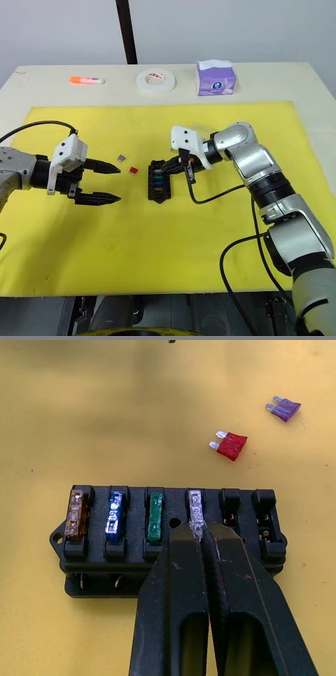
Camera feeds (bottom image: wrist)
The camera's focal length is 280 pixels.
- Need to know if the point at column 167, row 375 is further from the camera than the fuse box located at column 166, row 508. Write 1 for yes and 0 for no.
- 1
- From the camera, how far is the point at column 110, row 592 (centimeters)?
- It's roughly 11.5 cm from the lens.
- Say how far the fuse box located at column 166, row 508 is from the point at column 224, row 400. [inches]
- I'd say 3.8 in.
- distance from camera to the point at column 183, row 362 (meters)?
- Its depth is about 0.188 m.
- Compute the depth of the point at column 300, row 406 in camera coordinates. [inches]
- 6.9 in or so.
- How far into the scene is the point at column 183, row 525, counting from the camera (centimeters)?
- Depth: 9.7 cm.
